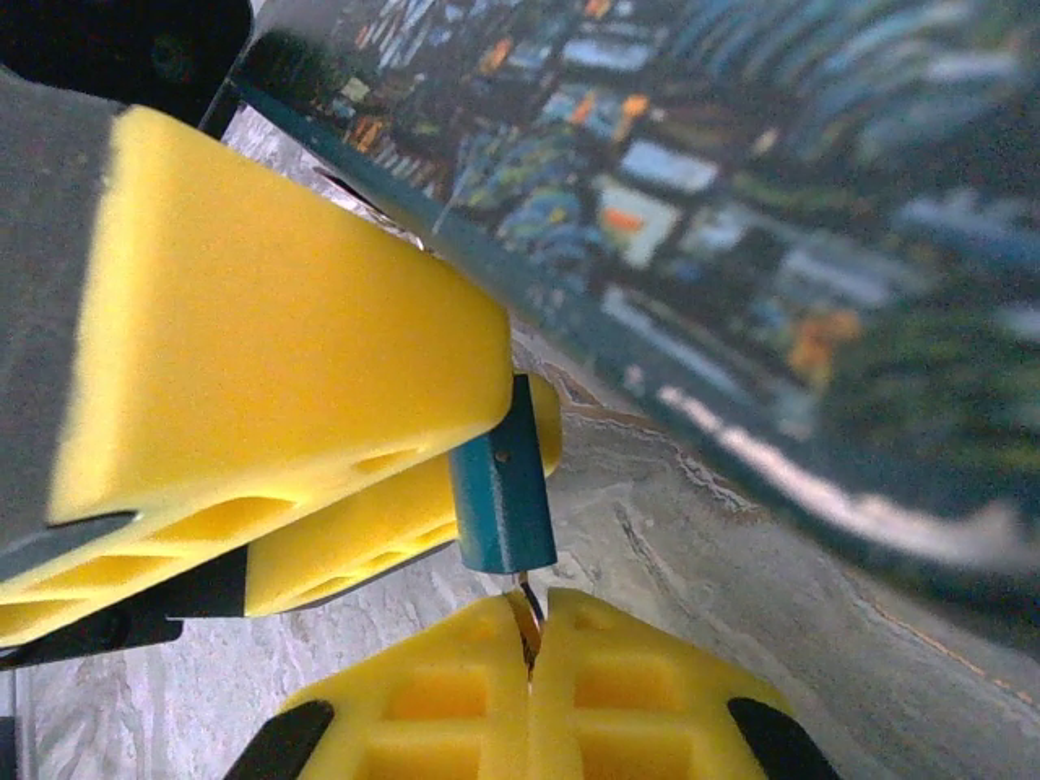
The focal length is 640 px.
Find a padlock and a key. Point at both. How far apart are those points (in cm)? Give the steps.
Padlock: at (499, 488), depth ≈ 8.7 cm
Key: at (522, 611), depth ≈ 8.5 cm
Difference in the image plane ≈ 1.6 cm
Depth difference = 8.7 - 8.5 = 0.2 cm
Distance = √(difference in the image plane² + depth difference²) = √(1.6² + 0.2²) = 1.6 cm
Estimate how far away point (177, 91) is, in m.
0.123
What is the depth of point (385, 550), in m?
0.107
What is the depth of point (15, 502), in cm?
4.5
